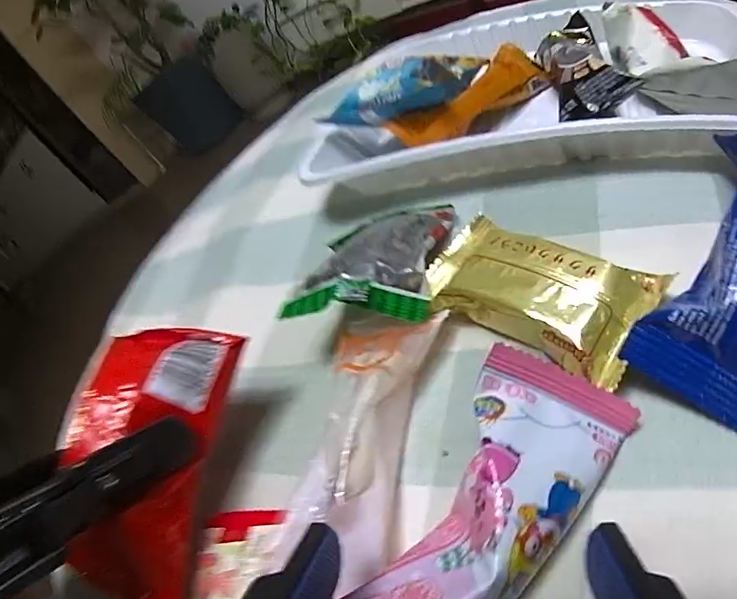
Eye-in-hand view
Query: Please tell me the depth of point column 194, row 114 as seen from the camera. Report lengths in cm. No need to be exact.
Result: Roughly 213 cm.
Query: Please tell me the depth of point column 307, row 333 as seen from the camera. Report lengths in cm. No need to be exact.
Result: Roughly 21 cm.
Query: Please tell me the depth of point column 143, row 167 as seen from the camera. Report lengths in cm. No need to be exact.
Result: Roughly 263 cm.
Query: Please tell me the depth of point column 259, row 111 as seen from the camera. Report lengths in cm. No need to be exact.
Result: Roughly 212 cm.
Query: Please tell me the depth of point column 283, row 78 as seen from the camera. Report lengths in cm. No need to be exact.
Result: Roughly 199 cm.
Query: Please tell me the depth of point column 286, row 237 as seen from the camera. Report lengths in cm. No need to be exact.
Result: Roughly 27 cm.
